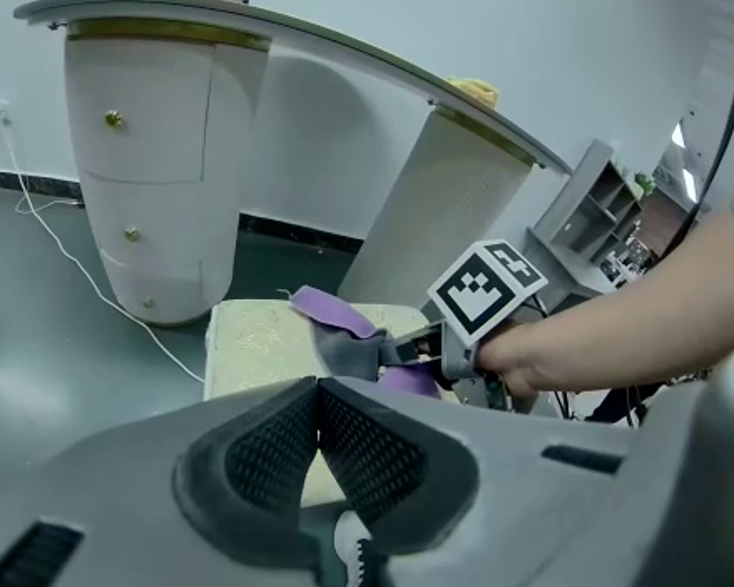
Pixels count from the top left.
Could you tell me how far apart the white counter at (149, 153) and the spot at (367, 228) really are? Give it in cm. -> 93.8
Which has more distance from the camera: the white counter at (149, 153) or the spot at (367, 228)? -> spot at (367, 228)
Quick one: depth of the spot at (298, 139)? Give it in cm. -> 76.6
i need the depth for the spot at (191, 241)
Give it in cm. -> 44.5
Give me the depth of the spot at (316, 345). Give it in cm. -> 32.2
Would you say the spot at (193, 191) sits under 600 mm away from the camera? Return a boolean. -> True
